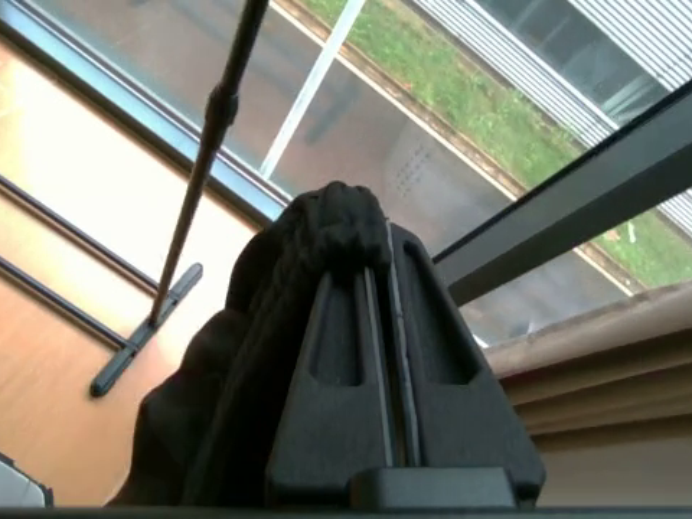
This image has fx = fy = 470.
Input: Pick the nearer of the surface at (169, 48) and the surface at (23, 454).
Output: Going with the surface at (23, 454).
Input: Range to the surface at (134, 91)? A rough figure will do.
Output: The camera is 129 cm from the surface at (134, 91).
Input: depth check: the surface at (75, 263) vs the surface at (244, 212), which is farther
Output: The farther one is the surface at (244, 212).
